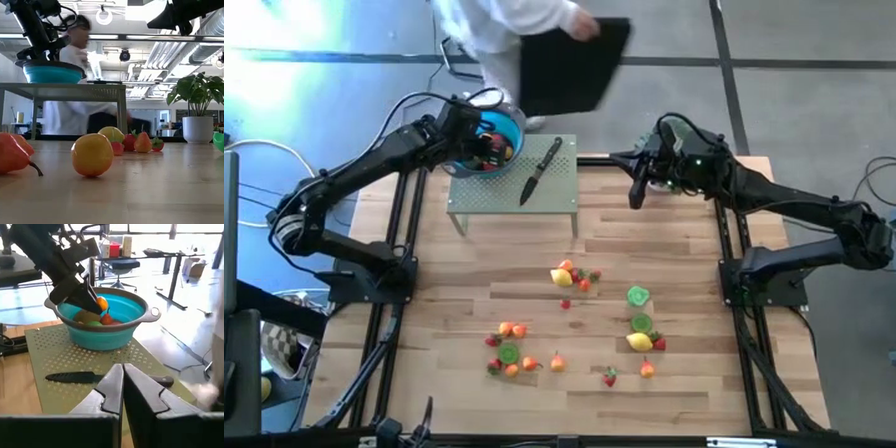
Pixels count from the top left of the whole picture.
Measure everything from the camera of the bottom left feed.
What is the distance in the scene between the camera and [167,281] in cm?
400.8

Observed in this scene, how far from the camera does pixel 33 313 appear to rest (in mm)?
2694

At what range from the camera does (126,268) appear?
10.083ft

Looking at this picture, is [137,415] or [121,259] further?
[121,259]

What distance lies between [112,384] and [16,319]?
277.3 cm

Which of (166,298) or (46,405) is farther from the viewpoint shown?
(166,298)

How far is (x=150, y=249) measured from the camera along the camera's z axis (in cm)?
259.9

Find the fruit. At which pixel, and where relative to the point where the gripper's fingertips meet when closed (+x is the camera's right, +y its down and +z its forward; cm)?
[101,303], offset (-2.9, -8.4, 29.5)

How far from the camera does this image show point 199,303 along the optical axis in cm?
325.9

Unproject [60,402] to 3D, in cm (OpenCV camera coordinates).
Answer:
(-7.8, 10.1, 30.2)

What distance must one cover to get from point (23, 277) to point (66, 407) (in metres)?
0.82

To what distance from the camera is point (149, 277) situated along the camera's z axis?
4099 mm

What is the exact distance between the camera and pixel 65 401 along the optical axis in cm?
30.4

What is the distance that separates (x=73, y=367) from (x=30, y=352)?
9.9 cm

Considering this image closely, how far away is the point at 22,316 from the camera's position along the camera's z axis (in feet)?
8.62

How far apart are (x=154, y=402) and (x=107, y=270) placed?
3461mm

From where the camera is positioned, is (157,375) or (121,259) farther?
(121,259)

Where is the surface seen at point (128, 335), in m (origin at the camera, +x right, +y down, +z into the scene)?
(0.032, -0.001, 0.398)
